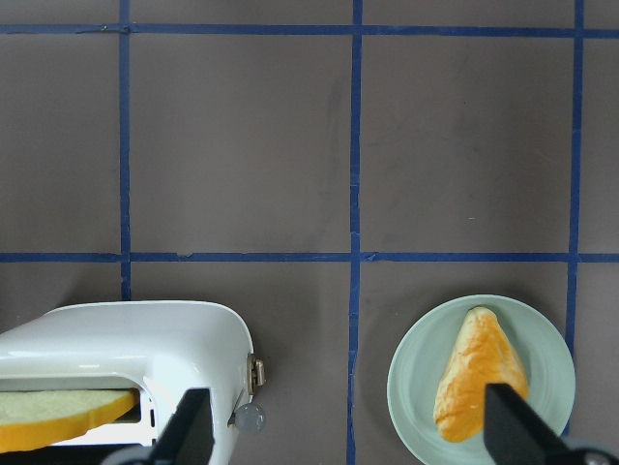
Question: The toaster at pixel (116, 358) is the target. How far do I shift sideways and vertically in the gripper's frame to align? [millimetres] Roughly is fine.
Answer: 153mm to the left, 47mm down

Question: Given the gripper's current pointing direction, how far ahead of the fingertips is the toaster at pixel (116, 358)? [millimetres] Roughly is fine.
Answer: 159mm

